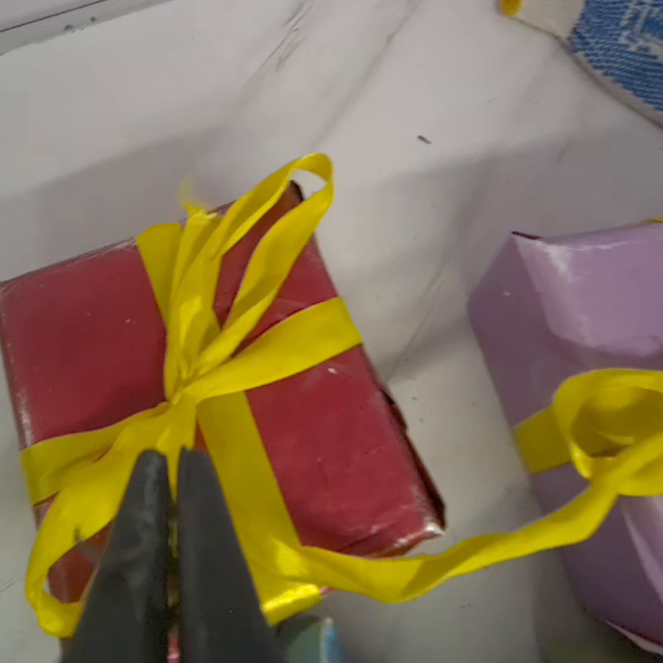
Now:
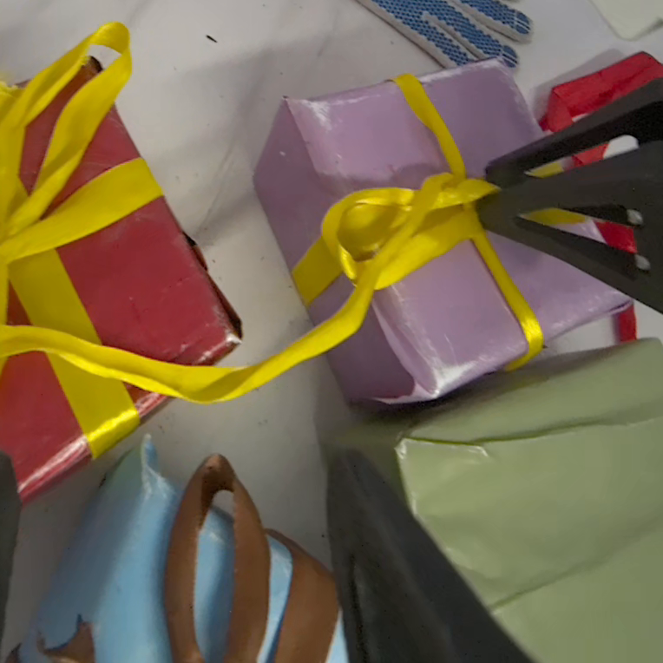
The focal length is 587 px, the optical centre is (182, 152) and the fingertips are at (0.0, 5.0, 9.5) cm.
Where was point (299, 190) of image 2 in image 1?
[527, 344]
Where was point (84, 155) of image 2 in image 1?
[279, 292]
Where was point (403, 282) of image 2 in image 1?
out of view
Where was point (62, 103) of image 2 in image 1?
[260, 233]
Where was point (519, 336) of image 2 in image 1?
out of view
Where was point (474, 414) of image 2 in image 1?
out of view
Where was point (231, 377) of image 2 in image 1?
[427, 570]
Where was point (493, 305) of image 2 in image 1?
out of view
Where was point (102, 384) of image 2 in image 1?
[283, 553]
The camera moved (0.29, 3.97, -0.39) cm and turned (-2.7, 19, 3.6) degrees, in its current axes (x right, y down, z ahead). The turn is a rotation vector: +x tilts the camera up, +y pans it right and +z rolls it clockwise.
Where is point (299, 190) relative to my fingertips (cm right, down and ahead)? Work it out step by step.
Same point in image 1: (527, 344)
Lens distortion: small, but non-square pixels can throw off triangulation
Depth ≈ 29.8 cm
Right of the camera = (x - centre x) × depth / focal length = (299 - 182) × 29.8 / 587 = 5.9 cm
Down from the camera = (y - centre y) × depth / focal length = (190 - 152) × 29.8 / 587 = 1.9 cm
From the fingertips = (right, down, depth) - fingertips = (5.9, 1.9, 29.8) - (0.0, 5.0, 9.5) = (5.9, -3.1, 20.3) cm
Between the fingers? no
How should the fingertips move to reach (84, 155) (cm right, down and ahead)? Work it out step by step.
Same point in image 1: (279, 292)
Lens distortion: small, but non-square pixels can throw off triangulation
Depth ≈ 24.1 cm
Right of the camera = (x - centre x) × depth / focal length = (84 - 182) × 24.1 / 587 = -4.0 cm
Down from the camera = (y - centre y) × depth / focal length = (155 - 152) × 24.1 / 587 = 0.1 cm
From the fingertips = (right, down, depth) - fingertips = (-4.0, 0.1, 24.1) - (0.0, 5.0, 9.5) = (-4.0, -4.9, 14.6) cm
Between the fingers? no
